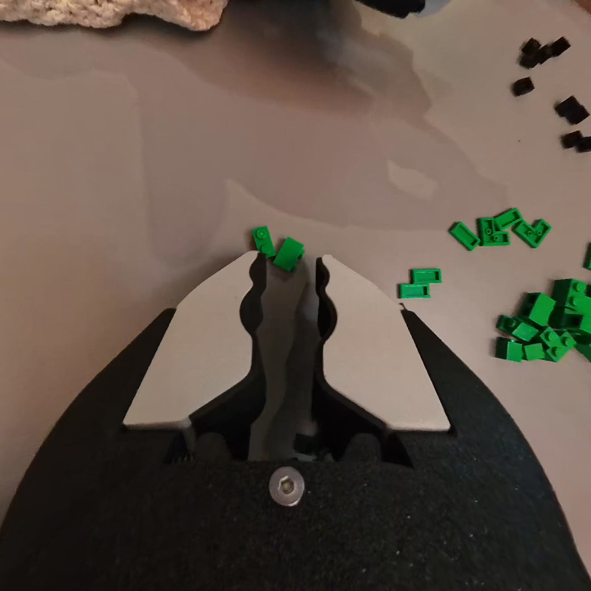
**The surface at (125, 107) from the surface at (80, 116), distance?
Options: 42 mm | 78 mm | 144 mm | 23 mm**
23 mm

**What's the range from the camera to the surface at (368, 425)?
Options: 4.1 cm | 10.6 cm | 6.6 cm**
6.6 cm

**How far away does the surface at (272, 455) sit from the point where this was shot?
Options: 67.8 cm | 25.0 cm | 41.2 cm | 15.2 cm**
15.2 cm

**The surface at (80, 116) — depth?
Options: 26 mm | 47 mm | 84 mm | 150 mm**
150 mm

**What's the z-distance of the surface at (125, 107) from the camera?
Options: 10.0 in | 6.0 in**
6.0 in

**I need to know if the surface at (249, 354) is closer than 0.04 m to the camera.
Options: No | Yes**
No

